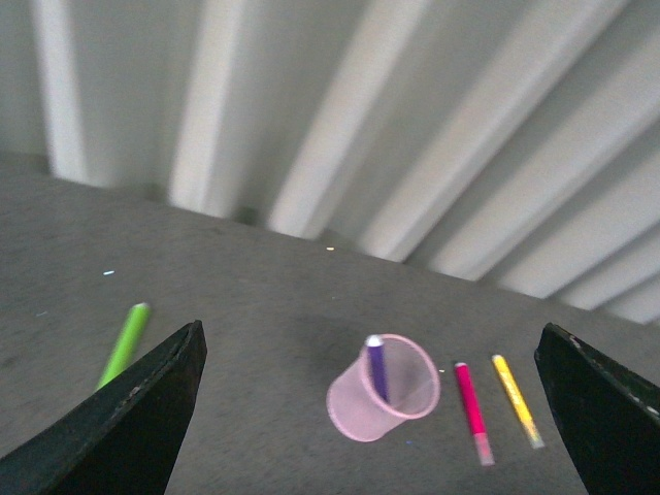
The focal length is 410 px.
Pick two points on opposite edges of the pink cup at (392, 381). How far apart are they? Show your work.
Actual span ≈ 12.7 cm
Edge pixels: (332, 419), (429, 359)
Span in pixels = √((429 − 332)² + (419 − 359)²) = 114 px
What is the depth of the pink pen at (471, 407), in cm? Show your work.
Actual span ≈ 13.2 cm
Edge pixels: (459, 362), (488, 464)
Span in pixels = √((488 − 459)² + (464 − 362)²) = 106 px
Distance = focal length × actual span / span in pixels = 410 × 13.2 / 106 = 51.1 cm
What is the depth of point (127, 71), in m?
0.436
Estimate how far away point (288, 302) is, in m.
0.539
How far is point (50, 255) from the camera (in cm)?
44.9
